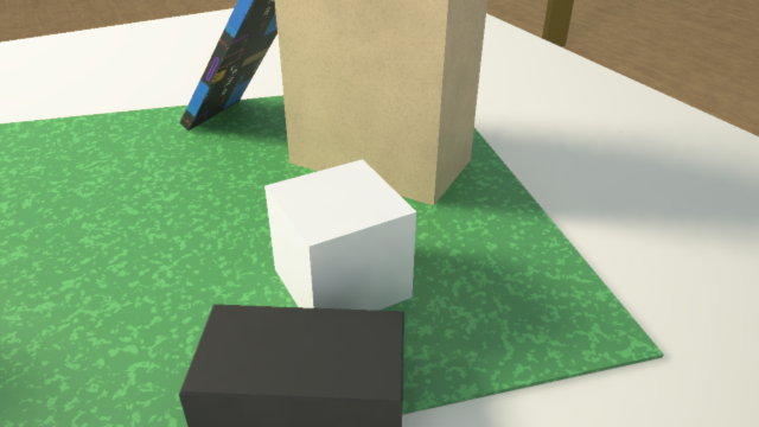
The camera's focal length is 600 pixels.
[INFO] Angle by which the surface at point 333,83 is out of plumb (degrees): 0
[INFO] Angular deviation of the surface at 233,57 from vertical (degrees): 35
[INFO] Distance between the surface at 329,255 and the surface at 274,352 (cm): 4.1
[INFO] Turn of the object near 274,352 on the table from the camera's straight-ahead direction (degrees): 88
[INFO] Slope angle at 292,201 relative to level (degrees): 0
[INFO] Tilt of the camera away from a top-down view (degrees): 55
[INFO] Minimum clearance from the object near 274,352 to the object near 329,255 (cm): 0.6
